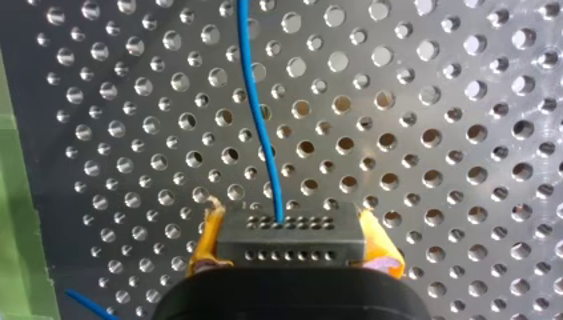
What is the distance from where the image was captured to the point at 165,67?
0.20 metres

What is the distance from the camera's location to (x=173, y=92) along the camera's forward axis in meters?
0.21

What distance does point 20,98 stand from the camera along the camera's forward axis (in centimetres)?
22.2

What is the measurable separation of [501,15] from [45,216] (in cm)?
26.1

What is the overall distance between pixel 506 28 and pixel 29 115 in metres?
0.24

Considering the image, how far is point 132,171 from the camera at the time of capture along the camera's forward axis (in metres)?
0.22

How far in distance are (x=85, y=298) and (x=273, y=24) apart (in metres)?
0.20

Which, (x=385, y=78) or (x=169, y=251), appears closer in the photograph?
(x=385, y=78)

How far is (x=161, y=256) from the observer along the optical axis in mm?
231

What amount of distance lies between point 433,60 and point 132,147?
0.16 m

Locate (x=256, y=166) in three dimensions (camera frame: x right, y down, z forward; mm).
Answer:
(-13, 3, 209)

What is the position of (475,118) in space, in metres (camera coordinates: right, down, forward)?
(0.090, -0.019, 0.186)

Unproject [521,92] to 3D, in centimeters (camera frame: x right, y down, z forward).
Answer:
(10.8, -3.0, 18.2)

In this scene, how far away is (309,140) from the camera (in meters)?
0.20

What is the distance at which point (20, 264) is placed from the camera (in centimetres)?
24.9

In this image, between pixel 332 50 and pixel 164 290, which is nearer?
pixel 332 50

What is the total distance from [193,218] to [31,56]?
121 mm

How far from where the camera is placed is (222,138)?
8.21 inches

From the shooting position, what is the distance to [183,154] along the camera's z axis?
21.4 centimetres

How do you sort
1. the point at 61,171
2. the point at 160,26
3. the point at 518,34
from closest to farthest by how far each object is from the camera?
the point at 518,34
the point at 160,26
the point at 61,171

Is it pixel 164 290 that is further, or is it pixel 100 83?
pixel 164 290

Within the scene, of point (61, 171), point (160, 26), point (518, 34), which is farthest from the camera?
point (61, 171)
